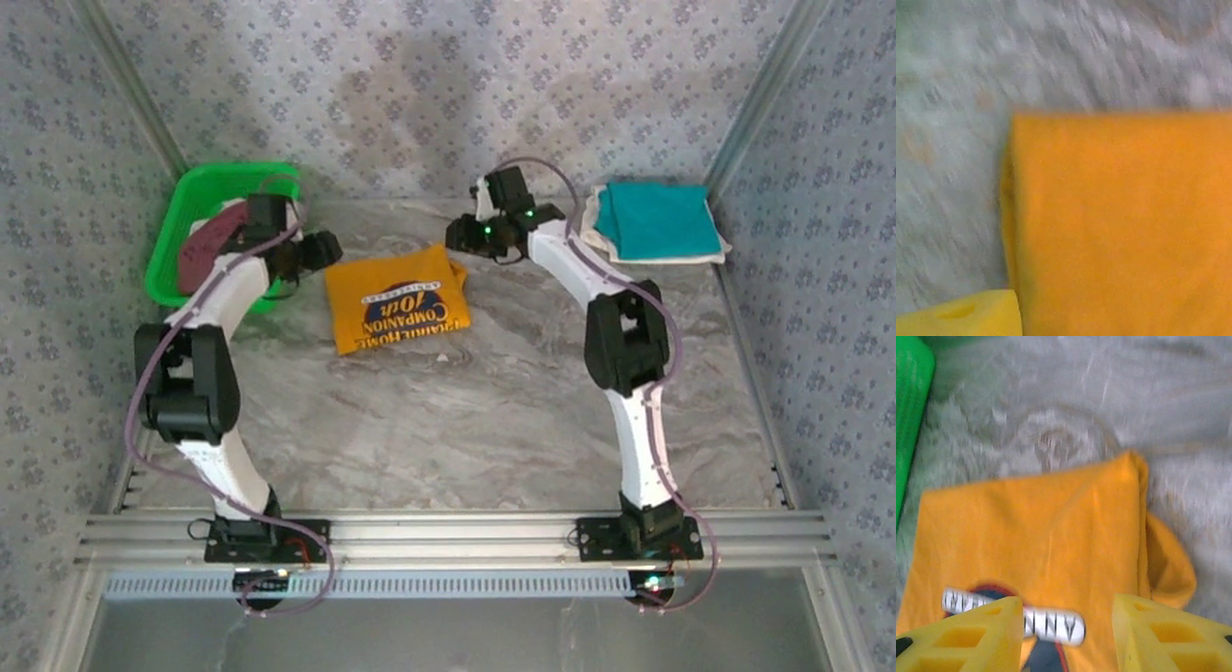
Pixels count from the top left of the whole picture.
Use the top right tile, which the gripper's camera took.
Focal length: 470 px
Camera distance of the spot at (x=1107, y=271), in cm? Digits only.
19.0
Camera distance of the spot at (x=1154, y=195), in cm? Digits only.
20.2
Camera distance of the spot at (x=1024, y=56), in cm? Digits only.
22.6
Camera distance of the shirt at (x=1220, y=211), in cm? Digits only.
20.9
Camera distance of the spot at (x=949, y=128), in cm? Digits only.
21.6
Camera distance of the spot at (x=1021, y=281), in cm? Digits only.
18.7
